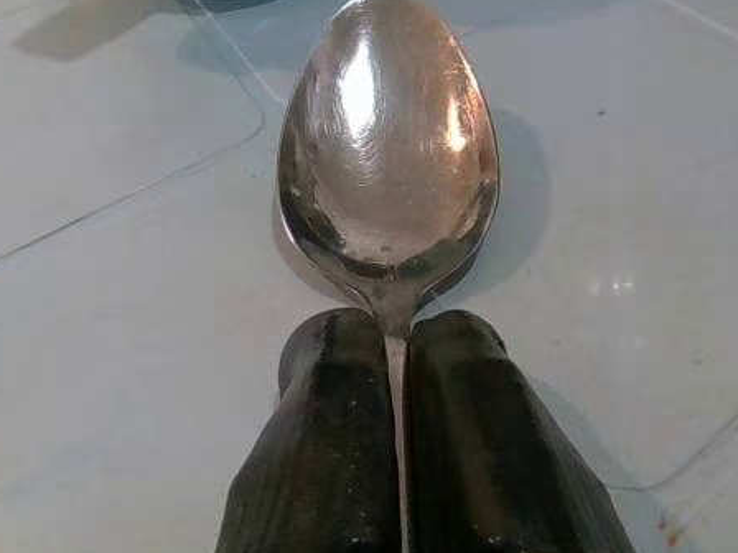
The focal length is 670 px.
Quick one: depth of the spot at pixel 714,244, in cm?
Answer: 12.4
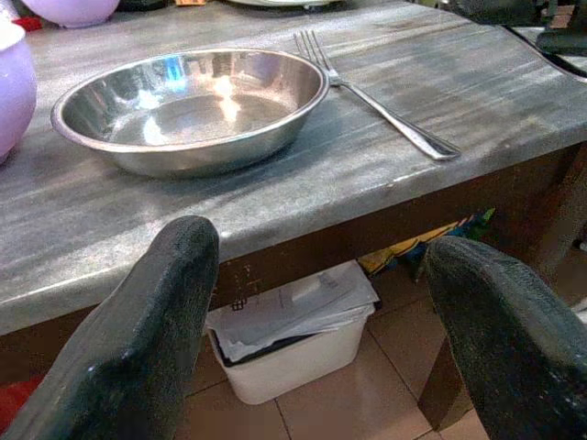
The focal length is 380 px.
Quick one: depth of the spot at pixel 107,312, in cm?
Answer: 6.3
